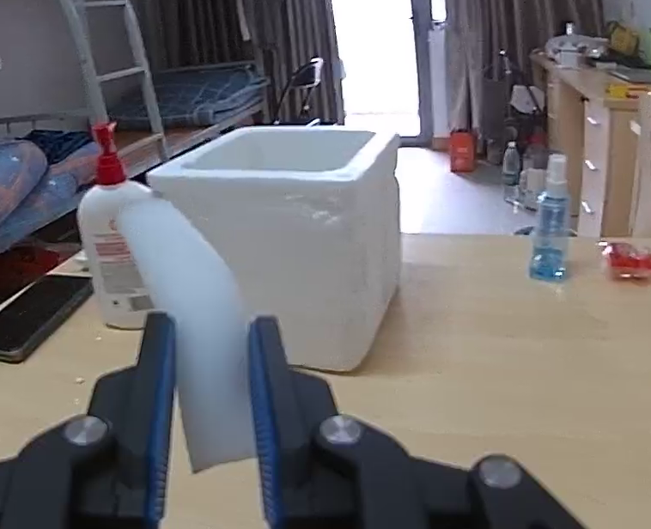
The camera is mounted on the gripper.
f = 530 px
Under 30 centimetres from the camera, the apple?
I don't see any apple in this image.
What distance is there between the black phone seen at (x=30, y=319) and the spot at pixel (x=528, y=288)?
roughly 50.6 centimetres
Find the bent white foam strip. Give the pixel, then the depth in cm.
(x=197, y=324), 12.1 centimetres
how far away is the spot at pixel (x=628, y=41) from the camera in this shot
That's 228.6 centimetres.
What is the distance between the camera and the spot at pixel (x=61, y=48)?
282.1 centimetres.
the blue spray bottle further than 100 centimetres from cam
no
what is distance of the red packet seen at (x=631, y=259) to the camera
Its depth is about 49.3 centimetres.
